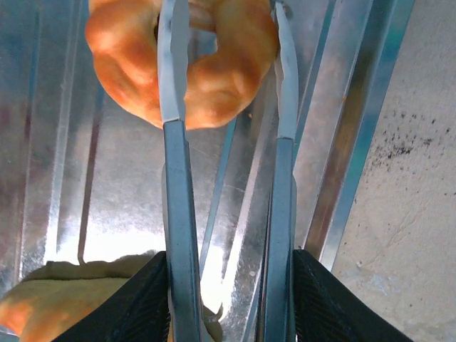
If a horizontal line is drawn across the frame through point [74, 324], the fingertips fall above it.
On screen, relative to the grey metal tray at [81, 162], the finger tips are lower.
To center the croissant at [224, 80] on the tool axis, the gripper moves 0.5 cm left and 4.6 cm up.
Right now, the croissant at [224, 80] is 9.9 cm from the gripper tips.
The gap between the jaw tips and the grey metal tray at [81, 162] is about 14.1 cm.
